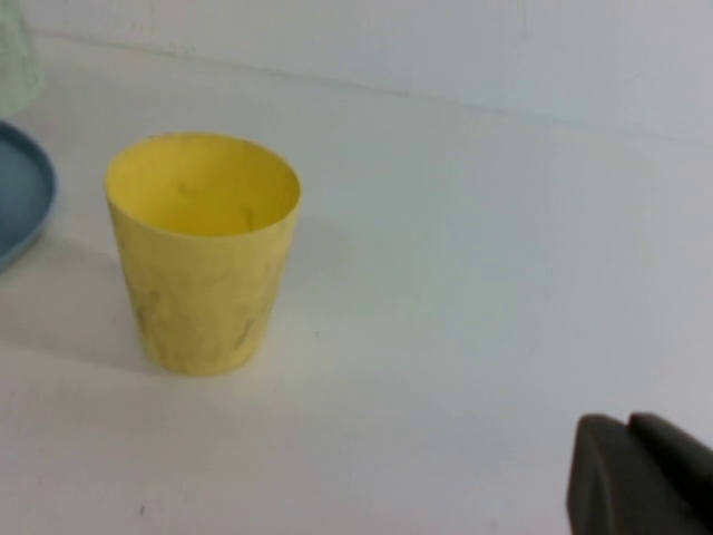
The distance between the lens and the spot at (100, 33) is 54.9 cm.
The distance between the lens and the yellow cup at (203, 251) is 24.6 cm.
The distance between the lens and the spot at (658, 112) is 56.9 cm.
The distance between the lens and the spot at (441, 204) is 44.9 cm.
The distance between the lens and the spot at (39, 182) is 39.3 cm.
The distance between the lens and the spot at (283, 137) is 48.6 cm.
